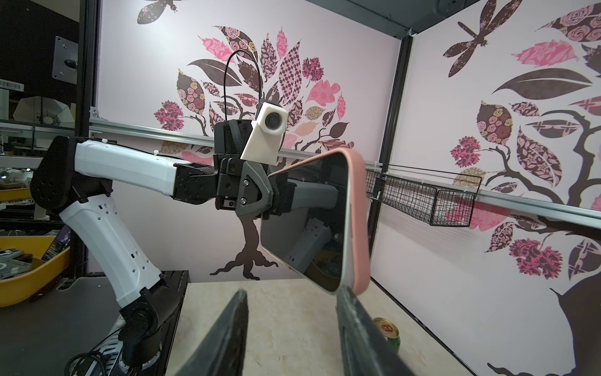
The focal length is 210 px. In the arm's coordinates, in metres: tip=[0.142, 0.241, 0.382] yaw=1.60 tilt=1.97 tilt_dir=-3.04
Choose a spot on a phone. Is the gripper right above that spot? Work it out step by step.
Phone: at (312, 221)
Going straight down, the gripper lands: below the picture
Error right in the picture ~ 0.007 m
Error up in the picture ~ 0.040 m
Picture right, in the arm's axes = (cos(yaw), sin(yaw)) = (cos(1.60), sin(1.60)) = (-0.029, 1.000)
Picture up, in the arm's axes = (-sin(yaw), cos(yaw)) = (-1.000, -0.029)
Move = error right * picture right + error up * picture up = 0.007 * (-0.029, 1.000) + 0.040 * (-1.000, -0.029) = (-0.040, 0.006) m
New position = tip + move = (0.142, 0.241) + (-0.040, 0.006) = (0.102, 0.247) m
Length of the move = sqrt((-0.040)**2 + 0.006**2) = 0.040 m
Lined up (within 0.02 m)? 0.040 >= 0.02, so no
